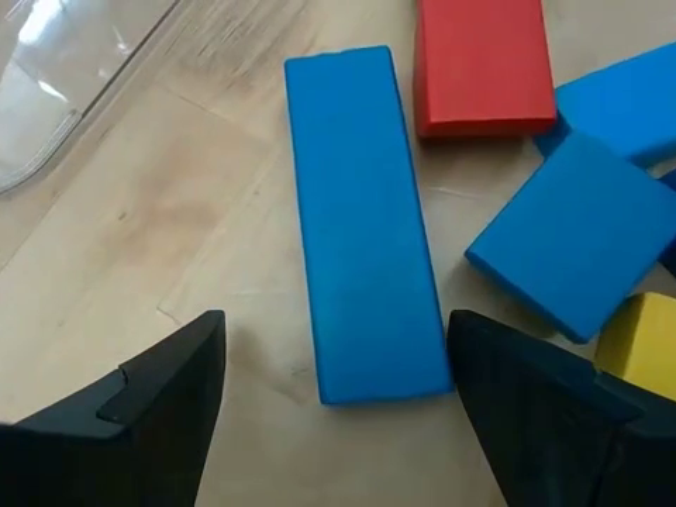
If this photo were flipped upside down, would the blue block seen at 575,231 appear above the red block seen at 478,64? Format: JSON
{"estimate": "yes"}
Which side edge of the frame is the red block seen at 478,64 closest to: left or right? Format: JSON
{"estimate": "right"}
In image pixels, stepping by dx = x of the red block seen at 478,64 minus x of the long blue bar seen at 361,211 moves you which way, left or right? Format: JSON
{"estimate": "right"}
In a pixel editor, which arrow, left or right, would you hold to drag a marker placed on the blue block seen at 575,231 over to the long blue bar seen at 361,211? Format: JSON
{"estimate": "left"}
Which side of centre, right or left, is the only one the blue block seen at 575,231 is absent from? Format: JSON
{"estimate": "left"}
